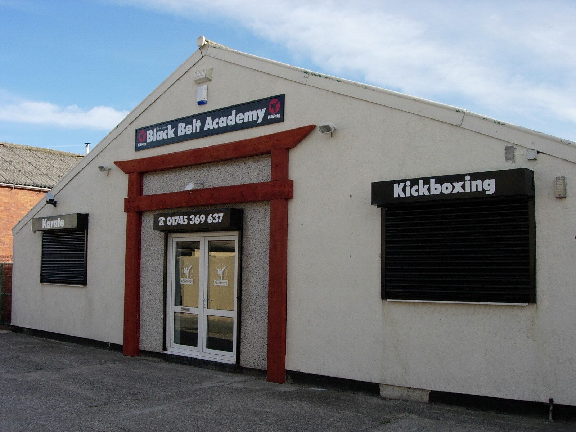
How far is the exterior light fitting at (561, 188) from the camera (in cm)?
708.2
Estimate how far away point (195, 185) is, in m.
10.914
